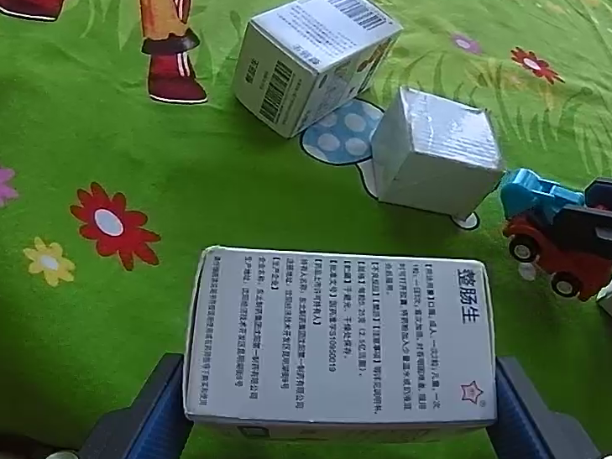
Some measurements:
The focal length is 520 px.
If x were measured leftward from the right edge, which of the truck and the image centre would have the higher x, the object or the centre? the centre
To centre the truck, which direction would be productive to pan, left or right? right
